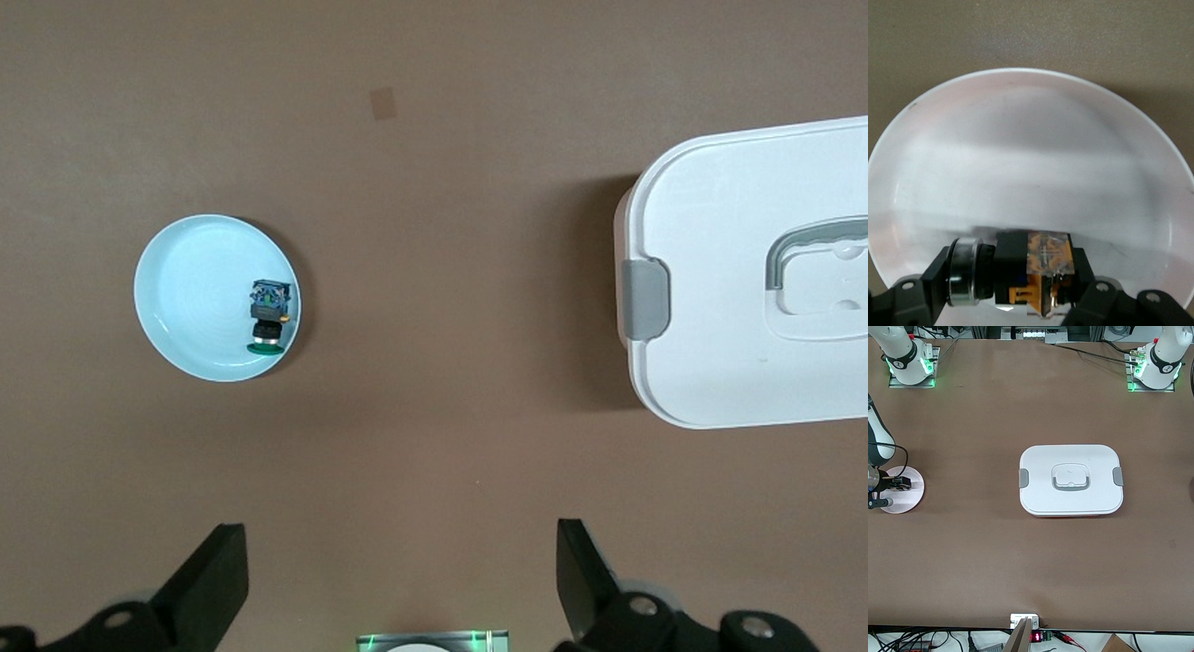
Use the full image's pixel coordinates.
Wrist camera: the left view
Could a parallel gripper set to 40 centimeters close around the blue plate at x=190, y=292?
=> Yes
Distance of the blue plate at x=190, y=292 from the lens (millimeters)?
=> Looks like 589 millimeters.
